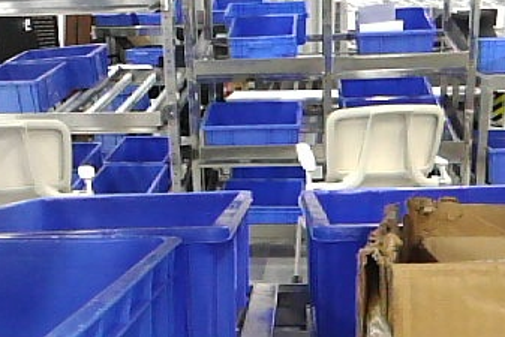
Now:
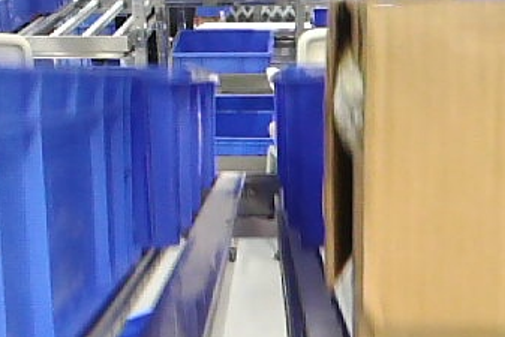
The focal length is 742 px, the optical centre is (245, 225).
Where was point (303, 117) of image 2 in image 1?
[333, 264]
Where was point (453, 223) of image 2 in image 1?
out of view
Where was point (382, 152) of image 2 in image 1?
out of view
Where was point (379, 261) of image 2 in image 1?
out of view
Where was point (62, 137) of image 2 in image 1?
out of view
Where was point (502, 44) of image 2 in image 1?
out of view
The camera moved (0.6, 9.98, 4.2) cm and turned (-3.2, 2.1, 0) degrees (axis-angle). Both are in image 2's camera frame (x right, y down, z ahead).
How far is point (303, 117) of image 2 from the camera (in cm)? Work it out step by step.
Match in image 1: (333, 264)
Lens distortion: small
Corrected for the turn = (333, 264) rotated by (3.2, -2.1, 0) degrees = (305, 222)
Disparity in y = 222 − 117 = 105 px
Pixels from centre = 222 − 225 = -3 px
Depth = (focal length × move down − pixels from centre × move ahead) / disparity = (742 × 9.98 − (-3) × 4.2) / 105 = (7405.16 − (-12.6)) / 105 = 7417.76 / 105 = 70.6 cm
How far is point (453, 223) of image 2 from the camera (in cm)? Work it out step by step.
Match in image 1: out of view, so can't triangulate
Depth by eye ≈ 33.8 cm
